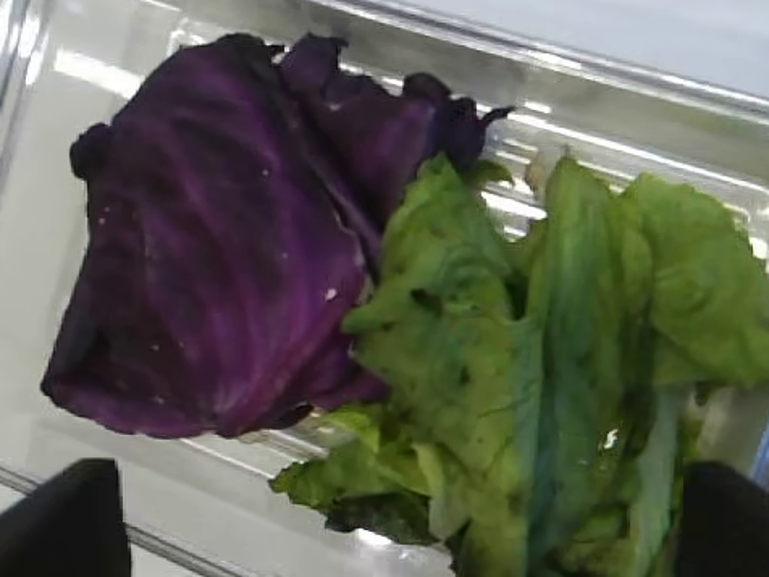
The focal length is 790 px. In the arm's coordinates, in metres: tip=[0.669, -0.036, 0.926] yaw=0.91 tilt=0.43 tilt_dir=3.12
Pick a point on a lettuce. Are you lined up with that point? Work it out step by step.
Lettuce: pixel (561, 379)
Spot straight below the gripper: (467, 446)
Gap right in the picture ≈ 0.019 m
Gap up in the picture ≈ 0.015 m
Picture right, in the arm's axes = (cos(yaw), sin(yaw)) = (cos(0.91), sin(0.91)) = (0.614, 0.790)
Picture up, in the arm's axes = (-sin(yaw), cos(yaw)) = (-0.790, 0.614)
Move = gap right × picture right + gap up × picture up = 0.019 × (0.614, 0.790) + 0.015 × (-0.790, 0.614) = (0.000, 0.024) m
New position = tip + move = (0.669, -0.036) + (0.000, 0.024) = (0.669, -0.012) m
Distance to move = √(0.000² + 0.024²) = 0.024 m
Lined up (within 0.02 m)? 0.024 ≥ 0.02, so no
